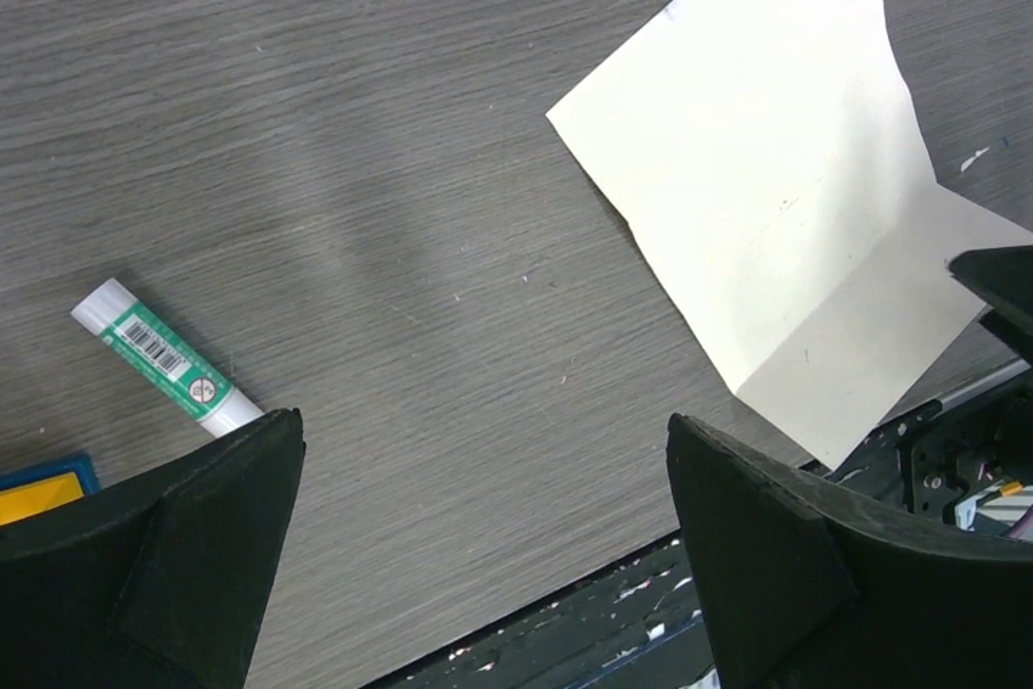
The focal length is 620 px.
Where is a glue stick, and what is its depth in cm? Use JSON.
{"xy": [115, 316], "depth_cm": 22.3}
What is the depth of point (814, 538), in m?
0.081
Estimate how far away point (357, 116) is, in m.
0.254
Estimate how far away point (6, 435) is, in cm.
23.4
